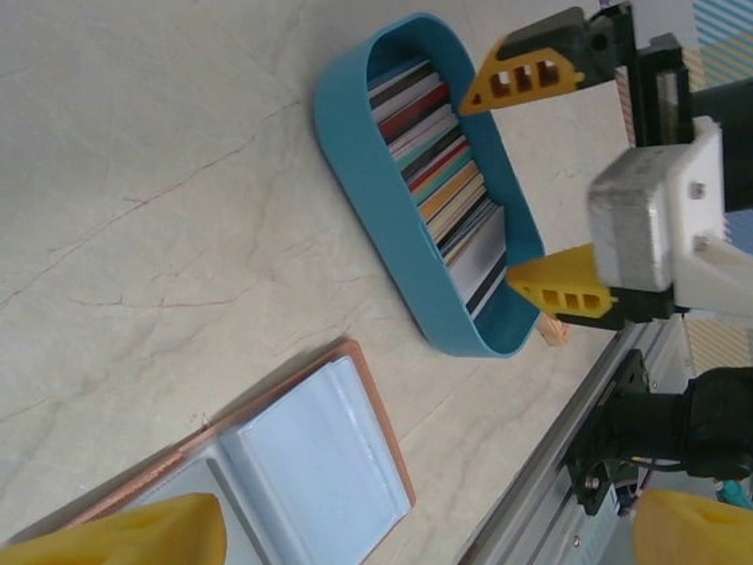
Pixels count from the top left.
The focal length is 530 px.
TCP approach distance the cards near (442, 178) (inches) ... 9
the cards near (442, 178) left-right relation to gripper ... right
